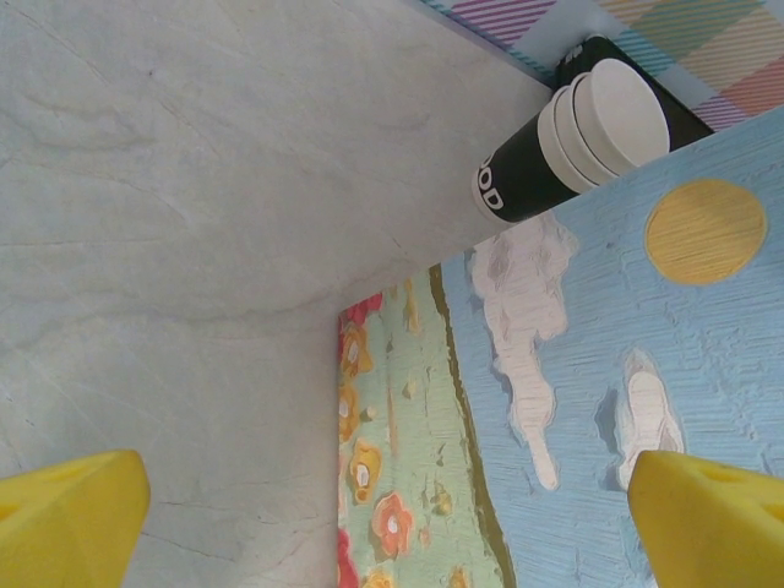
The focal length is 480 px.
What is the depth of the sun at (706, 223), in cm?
14.6
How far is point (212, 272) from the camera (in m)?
0.31
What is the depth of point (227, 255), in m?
0.32
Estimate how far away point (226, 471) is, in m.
0.28
